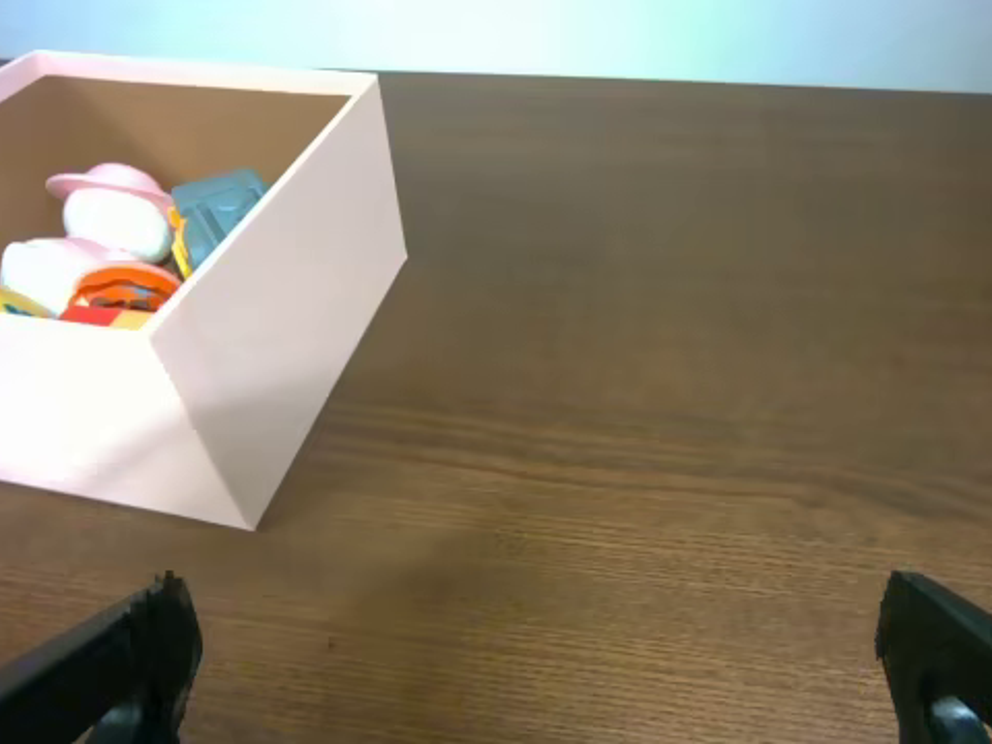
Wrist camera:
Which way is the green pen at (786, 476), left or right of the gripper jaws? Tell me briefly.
I'd need a view that shows the green pen, and this one doesn't.

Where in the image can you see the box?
(73, 414)

